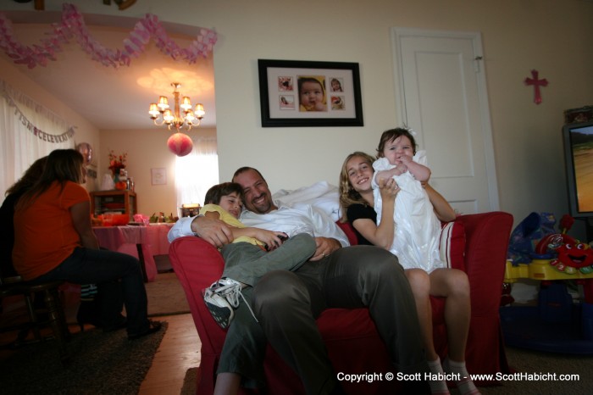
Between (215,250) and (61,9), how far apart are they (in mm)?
2275

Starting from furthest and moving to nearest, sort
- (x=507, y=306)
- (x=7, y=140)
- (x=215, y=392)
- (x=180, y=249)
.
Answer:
(x=7, y=140)
(x=507, y=306)
(x=180, y=249)
(x=215, y=392)

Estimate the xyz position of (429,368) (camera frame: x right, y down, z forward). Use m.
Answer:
(0.44, 0.57, 1.16)

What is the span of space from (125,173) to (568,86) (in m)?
6.47

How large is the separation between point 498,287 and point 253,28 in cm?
241

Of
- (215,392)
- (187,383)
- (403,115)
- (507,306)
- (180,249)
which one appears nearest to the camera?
(215,392)

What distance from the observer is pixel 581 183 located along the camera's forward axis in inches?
102

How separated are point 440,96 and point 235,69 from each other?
1.72 metres

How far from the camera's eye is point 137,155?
6.94 m

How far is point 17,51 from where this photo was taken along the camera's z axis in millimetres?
2459

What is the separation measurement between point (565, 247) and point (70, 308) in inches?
163

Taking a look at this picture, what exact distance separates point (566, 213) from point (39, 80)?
6.19 m

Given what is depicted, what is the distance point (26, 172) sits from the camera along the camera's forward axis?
234 centimetres

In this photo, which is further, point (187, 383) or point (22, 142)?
point (22, 142)

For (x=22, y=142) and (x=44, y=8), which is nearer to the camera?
(x=44, y=8)

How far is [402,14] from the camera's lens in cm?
297

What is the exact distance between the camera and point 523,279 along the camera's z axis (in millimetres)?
2916

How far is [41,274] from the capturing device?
2.10m

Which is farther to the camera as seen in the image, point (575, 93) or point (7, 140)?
point (7, 140)

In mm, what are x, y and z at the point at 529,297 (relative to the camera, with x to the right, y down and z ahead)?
(1930, 833, 2877)

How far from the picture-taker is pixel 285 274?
1.20 metres

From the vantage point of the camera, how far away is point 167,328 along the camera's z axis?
2574 millimetres

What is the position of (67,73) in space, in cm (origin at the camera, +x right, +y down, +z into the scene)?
(-289, -156, 436)
